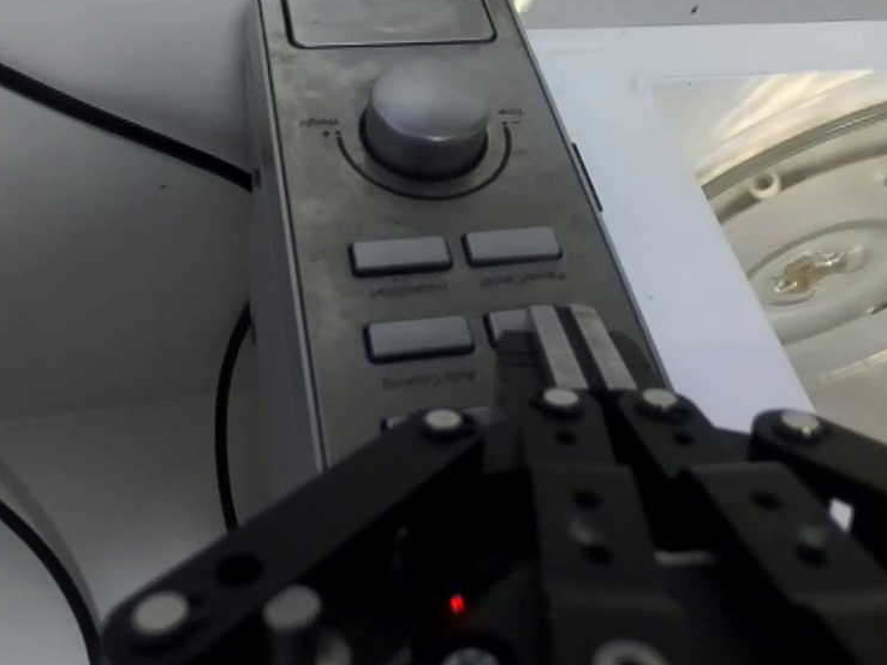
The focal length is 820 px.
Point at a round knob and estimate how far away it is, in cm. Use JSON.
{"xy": [426, 116], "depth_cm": 20.2}
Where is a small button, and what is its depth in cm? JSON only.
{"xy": [511, 245], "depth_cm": 19.3}
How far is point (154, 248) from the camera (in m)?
0.37
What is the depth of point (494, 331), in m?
0.18
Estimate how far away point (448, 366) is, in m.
0.17
